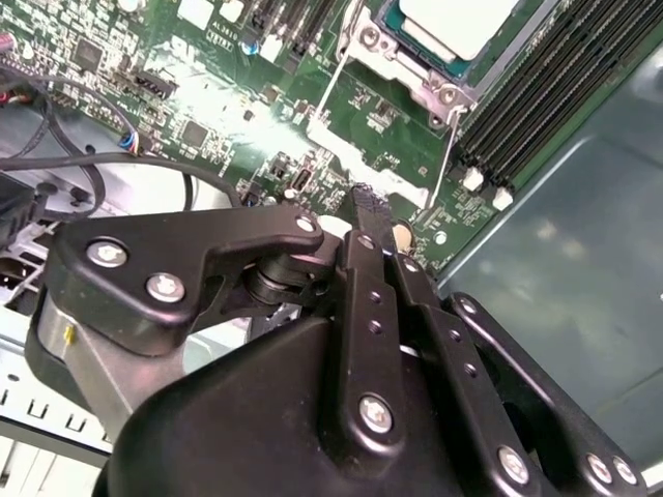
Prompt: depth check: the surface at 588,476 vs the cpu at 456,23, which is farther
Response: the cpu at 456,23

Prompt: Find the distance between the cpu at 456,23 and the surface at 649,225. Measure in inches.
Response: about 4.4 inches

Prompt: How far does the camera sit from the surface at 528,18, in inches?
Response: about 7.1 inches

